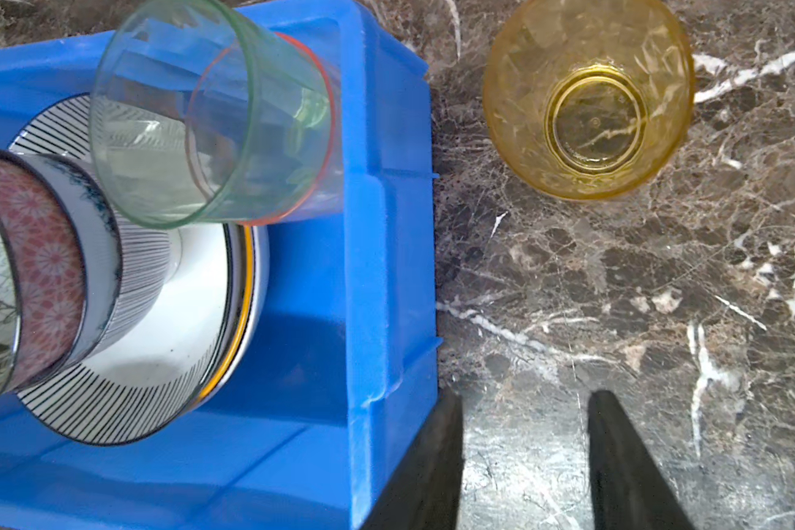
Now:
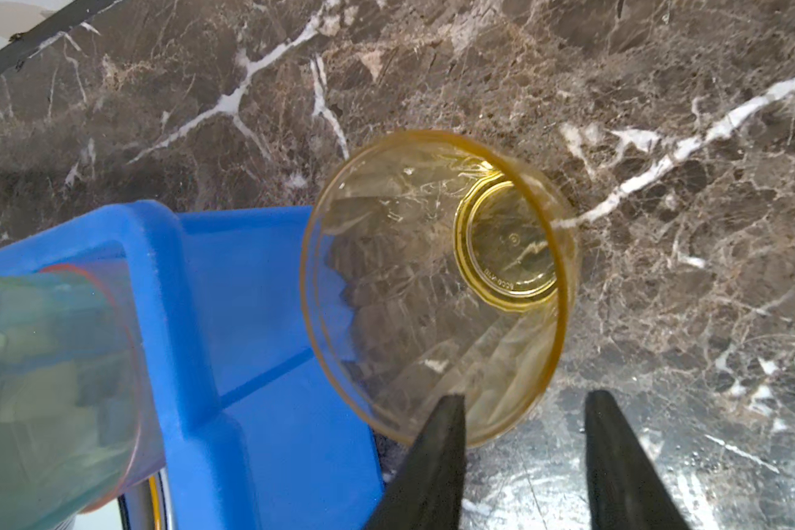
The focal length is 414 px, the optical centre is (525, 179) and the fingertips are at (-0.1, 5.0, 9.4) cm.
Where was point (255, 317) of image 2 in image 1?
[396, 124]
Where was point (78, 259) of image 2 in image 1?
[290, 31]
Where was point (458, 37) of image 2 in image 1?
out of view
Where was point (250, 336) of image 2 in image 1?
[391, 137]
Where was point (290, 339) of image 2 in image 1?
[406, 156]
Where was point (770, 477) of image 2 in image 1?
[759, 332]
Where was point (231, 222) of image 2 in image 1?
[392, 44]
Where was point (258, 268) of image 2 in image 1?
[399, 90]
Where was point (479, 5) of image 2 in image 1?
out of view
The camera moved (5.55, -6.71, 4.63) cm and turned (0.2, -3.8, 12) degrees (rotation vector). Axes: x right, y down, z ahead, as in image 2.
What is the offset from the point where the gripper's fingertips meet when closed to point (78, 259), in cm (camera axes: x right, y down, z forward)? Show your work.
Same point in image 1: (290, 31)
Lens distortion: small
Without the rotation = (290, 31) rotated by (-0.2, 3.8, -12) degrees = (301, 85)
Shift in x = 301 - 78 = 223 px
Pixels from centre = 301 - 525 = -224 px
Depth = (focal length * move right - pixels from centre * move ahead) / shift = (414 * 5.55 - (-224) * 4.63) / 223 = (2297.7 - (-1037.12)) / 223 = 3334.82 / 223 = 15.0 cm
Right of the camera: about -16.3 cm
Down from the camera: about 2.7 cm
From the fingertips = (right, down, depth) - fingertips = (-16.3, 2.7, 15.0) - (-0.1, 5.0, 9.4) = (-16.2, -2.3, 5.6) cm
Would closing now pinch that exact spot? no
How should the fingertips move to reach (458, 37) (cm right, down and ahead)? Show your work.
Same point in image 1: out of view, so can't triangulate
Depth: about 20.9 cm
Right of the camera: about -3.4 cm
Down from the camera: about -6.7 cm
From the fingertips = (right, down, depth) - fingertips = (-3.4, -6.7, 20.9) - (-0.1, 5.0, 9.4) = (-3.3, -11.7, 11.5) cm
Would closing now pinch that exact spot? no
